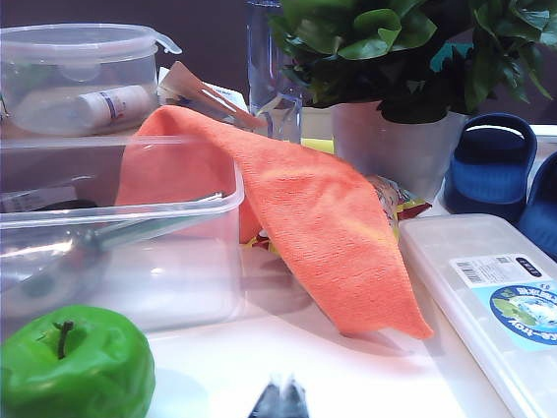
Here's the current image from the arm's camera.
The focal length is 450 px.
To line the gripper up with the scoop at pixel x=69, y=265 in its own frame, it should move 6 inches to the left and 4 inches down.
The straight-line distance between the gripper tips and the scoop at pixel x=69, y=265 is 10 inches.
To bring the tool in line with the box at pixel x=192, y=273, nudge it left.
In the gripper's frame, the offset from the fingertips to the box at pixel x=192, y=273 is 3 inches to the left, 5 inches down and 7 inches forward.
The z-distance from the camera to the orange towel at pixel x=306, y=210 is 13 inches.
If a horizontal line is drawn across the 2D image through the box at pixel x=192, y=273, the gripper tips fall below it.
